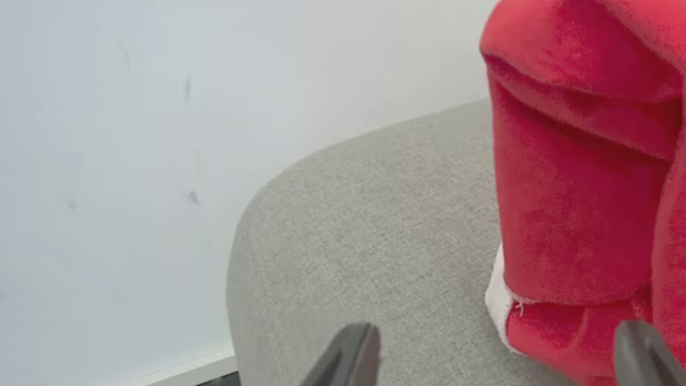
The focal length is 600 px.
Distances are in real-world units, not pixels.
I want to know how far pixel (x=302, y=164) is from pixel (x=132, y=347).
Answer:
33 cm
I want to know how far pixel (x=298, y=117) is from pixel (x=77, y=252).
Answer:
22 cm
I want to know how far pixel (x=140, y=105) is from pixel (x=452, y=307).
Answer:
37 cm
checking depth order, pixel (x=132, y=347) or pixel (x=302, y=164) nearer the camera?
Answer:
pixel (x=302, y=164)
